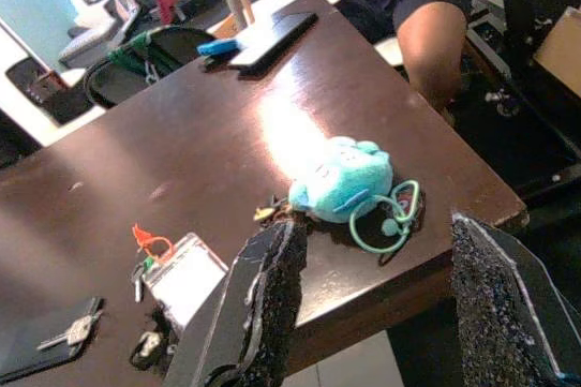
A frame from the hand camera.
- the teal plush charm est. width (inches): 2.9
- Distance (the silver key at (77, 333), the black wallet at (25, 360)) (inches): 2.4
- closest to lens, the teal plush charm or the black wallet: teal plush charm
